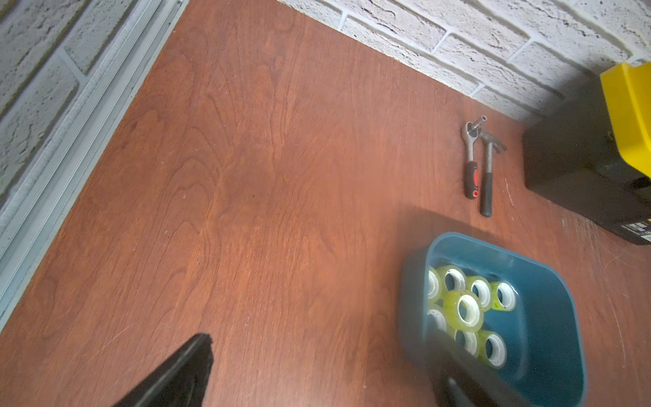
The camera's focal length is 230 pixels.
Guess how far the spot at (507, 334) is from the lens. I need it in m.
0.344

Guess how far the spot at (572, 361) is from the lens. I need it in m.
0.294

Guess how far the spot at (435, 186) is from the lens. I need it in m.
0.389

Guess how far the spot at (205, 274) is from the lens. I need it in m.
0.256

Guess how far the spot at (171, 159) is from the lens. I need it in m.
0.280

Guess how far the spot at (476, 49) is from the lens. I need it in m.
0.431

